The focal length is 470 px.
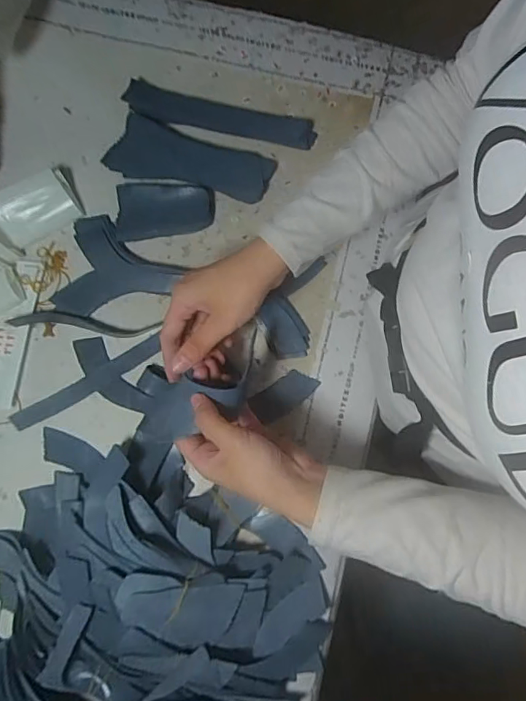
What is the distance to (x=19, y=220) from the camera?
0.485m

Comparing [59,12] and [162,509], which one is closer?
[162,509]

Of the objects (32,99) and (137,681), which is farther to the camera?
(32,99)

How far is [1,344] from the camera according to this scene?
1.603 feet

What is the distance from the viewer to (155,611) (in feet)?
1.348

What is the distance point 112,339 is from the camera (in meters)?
0.490

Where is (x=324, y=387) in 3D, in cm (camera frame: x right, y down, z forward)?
(6.2, 3.4, 46.6)

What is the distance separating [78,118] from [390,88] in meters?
0.347

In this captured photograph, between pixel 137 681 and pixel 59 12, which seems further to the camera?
pixel 59 12

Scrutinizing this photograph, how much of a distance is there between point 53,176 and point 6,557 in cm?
35.8

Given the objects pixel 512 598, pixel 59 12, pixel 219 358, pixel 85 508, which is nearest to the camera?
pixel 512 598

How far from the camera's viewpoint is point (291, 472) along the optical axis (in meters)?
0.352

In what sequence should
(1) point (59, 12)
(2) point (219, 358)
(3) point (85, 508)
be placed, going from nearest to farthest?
(2) point (219, 358) → (3) point (85, 508) → (1) point (59, 12)

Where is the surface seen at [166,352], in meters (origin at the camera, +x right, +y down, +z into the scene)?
(-0.077, -0.001, 0.395)

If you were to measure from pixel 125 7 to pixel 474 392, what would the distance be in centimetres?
56.2

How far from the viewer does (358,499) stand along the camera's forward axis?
343 millimetres

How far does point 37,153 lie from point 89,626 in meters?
0.457

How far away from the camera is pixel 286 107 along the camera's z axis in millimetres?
490

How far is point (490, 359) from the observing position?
19.8cm

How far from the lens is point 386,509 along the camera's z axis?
342 mm

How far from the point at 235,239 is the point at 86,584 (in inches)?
12.98

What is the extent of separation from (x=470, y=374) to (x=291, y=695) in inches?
14.63

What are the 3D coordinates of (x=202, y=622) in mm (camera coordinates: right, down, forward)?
(-47, 217, 419)
